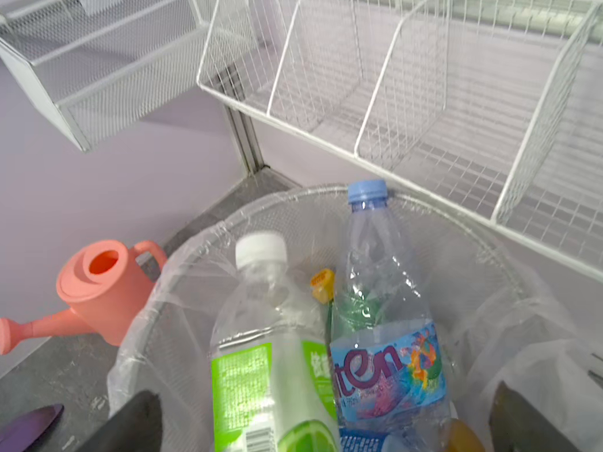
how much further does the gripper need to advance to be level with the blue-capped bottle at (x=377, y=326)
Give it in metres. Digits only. 0.144
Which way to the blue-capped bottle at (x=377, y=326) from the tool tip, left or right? right
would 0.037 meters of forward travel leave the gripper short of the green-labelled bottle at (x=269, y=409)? yep
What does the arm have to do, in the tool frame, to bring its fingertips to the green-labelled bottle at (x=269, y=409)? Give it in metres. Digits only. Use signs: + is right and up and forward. (-0.028, -0.105, 0.076)
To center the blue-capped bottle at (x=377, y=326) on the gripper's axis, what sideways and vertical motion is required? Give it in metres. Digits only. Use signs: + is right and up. (0.040, -0.116)
